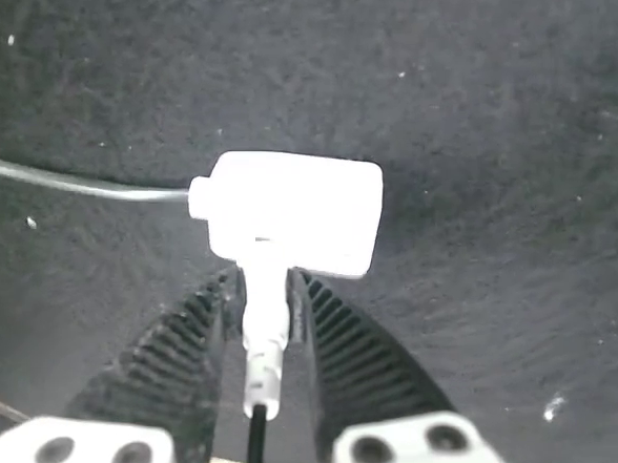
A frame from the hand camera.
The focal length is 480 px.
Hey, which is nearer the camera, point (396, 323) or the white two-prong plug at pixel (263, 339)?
Should be the white two-prong plug at pixel (263, 339).
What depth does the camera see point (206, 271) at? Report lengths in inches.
About 6.7 inches from the camera.
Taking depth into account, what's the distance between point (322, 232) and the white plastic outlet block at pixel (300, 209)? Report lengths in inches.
About 0.4 inches, straight-line.
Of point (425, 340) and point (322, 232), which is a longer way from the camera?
I'd go with point (425, 340).
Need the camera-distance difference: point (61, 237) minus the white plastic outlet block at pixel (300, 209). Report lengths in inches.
Point (61, 237) sits 1.3 inches further back.
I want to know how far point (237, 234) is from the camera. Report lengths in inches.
Close to 5.4 inches.
